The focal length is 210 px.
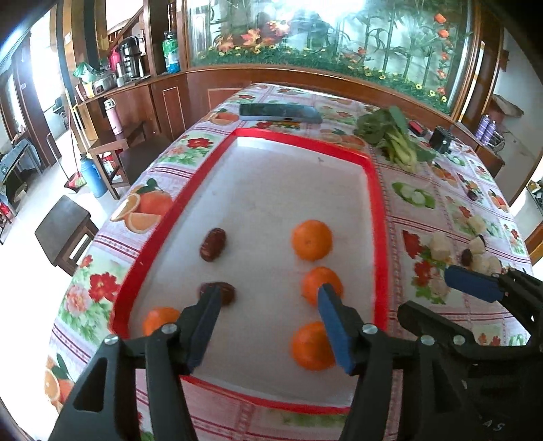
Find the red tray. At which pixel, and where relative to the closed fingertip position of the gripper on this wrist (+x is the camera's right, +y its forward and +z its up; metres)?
(379,217), offset (0.115, 0.063, 0.051)

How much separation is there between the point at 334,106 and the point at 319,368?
0.530 m

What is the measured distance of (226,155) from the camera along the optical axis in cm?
26.6

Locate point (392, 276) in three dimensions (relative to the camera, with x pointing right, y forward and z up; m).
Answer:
(0.126, 0.183, -0.043)

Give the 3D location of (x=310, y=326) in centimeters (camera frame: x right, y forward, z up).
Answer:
(2.8, 13.0, -6.3)

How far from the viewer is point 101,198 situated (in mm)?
1240

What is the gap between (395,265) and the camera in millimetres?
189

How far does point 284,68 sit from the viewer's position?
879 millimetres

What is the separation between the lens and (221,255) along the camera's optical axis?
0.185 metres

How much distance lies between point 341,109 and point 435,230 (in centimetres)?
37.1

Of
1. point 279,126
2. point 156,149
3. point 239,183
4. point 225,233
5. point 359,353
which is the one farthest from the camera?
point 156,149

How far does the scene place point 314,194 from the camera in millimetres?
238

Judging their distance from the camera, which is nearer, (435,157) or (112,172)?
(435,157)

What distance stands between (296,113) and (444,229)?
13.33 inches

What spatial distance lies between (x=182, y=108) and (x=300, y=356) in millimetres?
1464

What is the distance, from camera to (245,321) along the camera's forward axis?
5.99 inches

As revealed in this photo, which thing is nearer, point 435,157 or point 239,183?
point 239,183

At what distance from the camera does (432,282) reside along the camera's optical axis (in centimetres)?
17.6
